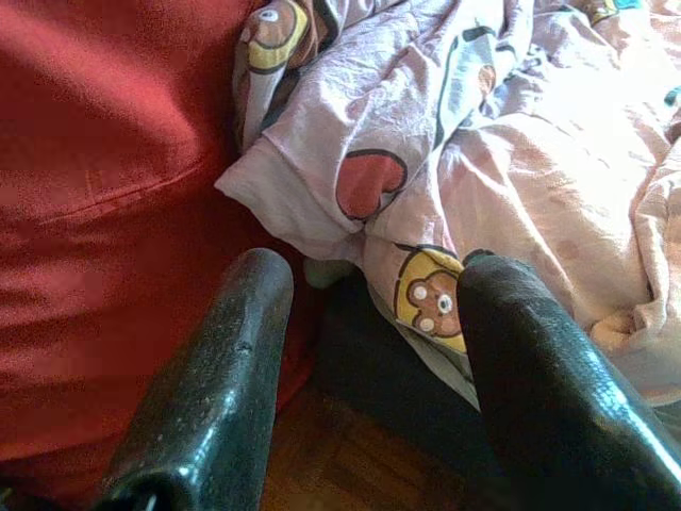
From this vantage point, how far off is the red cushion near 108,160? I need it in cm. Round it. 23 centimetres
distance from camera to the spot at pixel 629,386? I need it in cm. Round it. 6 centimetres
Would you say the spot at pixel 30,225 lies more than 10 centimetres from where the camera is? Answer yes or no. yes
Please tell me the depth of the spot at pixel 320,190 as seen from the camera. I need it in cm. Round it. 31 centimetres
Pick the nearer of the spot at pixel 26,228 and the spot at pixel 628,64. the spot at pixel 26,228
